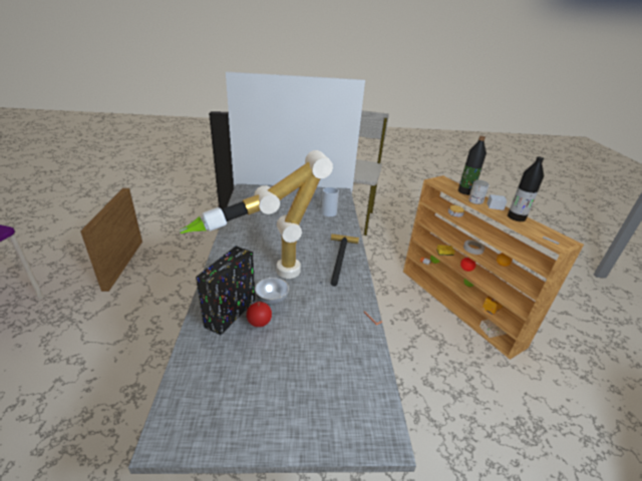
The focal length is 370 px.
Estimate the real-world distance between the point at column 250, row 281 and the hammer seen at column 340, row 255.
Answer:
38.7 centimetres.
Which one is more in the foreground, the mug seen at column 329, row 201 or the bowl seen at column 272, row 290?
Answer:
The bowl.
camera to the box seen at column 226, row 289 longer than camera to the point at column 546, row 456? (yes/no)
Answer:
No.
Quick one: depth of the hammer seen at column 340, row 255?
Answer:
134.7 centimetres.
Estimate the distance that separates the bowl seen at column 272, row 290 and the point at column 306, row 164.
Answer:
41.4 centimetres.
Quick one: depth of the point at column 246, row 361?
Answer:
96.1 centimetres.
Tell me the distance between the camera and the point at column 183, row 364.
Answer:
94.2 centimetres.
Depth-wise, the point at column 347, row 242 or the point at column 306, row 164: which comes first?
Answer:
The point at column 306, row 164.
